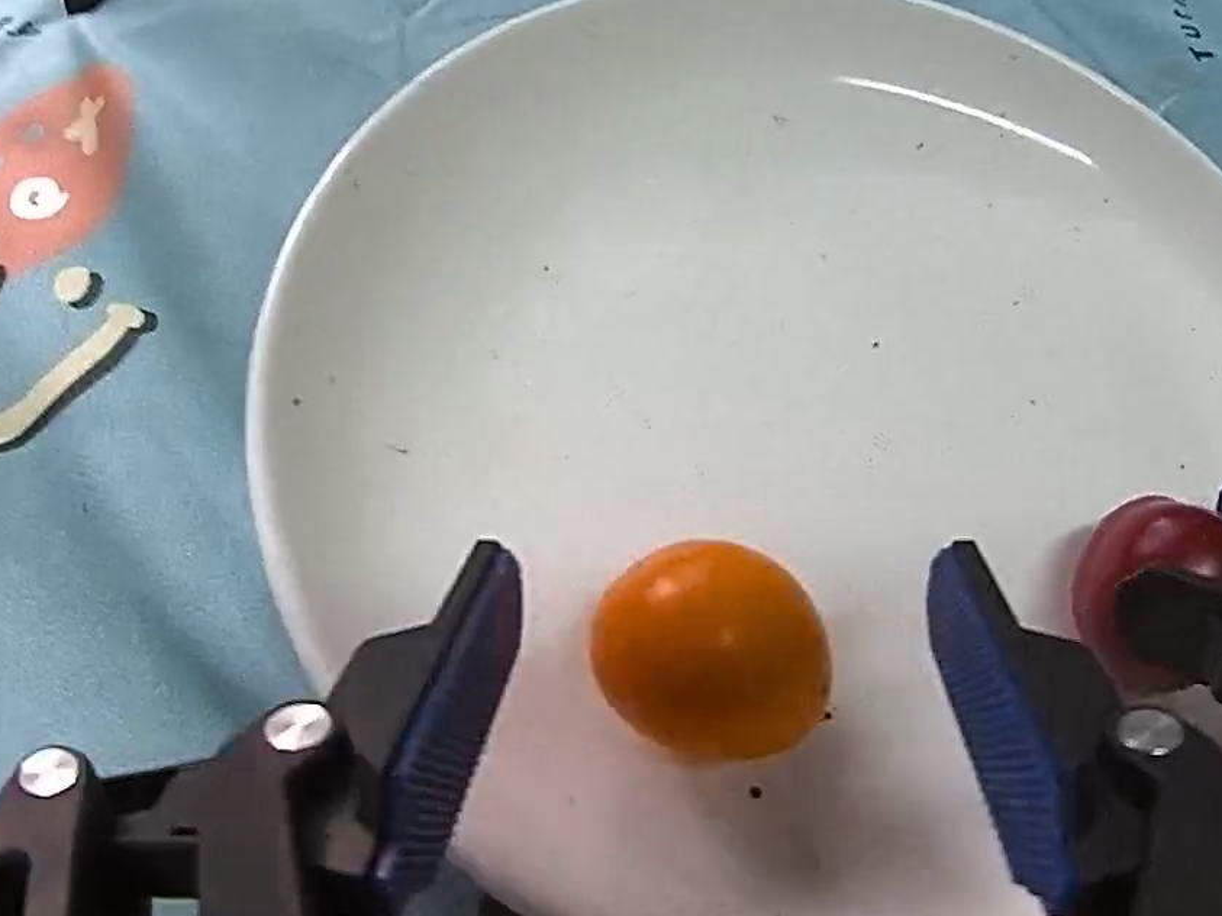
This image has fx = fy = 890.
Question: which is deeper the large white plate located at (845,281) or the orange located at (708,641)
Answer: the large white plate

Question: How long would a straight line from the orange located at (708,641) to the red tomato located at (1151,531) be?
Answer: ~0.091 m

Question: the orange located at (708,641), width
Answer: ~0.037 m

